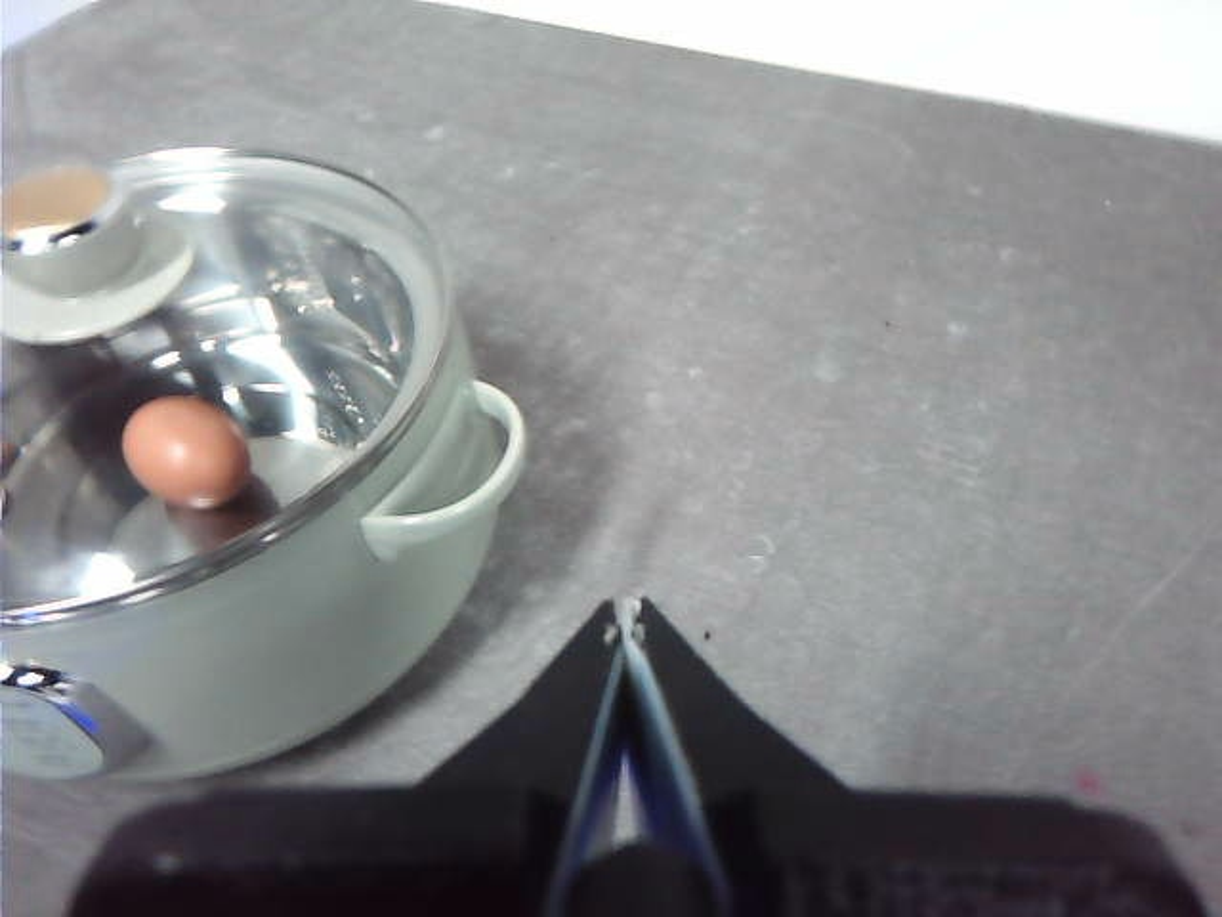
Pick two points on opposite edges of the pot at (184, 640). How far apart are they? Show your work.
Real span: about 25.0 cm
Edge pixels: (262, 155), (262, 757)
Apparent span = 757 - 155 = 602 px
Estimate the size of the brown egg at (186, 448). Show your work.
Real span: about 4.6 cm
Edge pixels: (186, 396), (186, 505)
Apparent span = 505 - 396 = 109 px
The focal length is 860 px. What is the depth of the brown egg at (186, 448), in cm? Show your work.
Depth = focal length * real span / apparent span = 860 * 4.6 / 109 = 36.3 cm
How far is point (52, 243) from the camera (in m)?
0.266
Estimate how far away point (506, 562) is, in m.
0.413
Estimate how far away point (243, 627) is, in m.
0.275
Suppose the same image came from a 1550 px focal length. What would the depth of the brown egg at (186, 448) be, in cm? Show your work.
Depth = focal length * real span / apparent span = 1550 * 4.6 / 109 = 65.4 cm
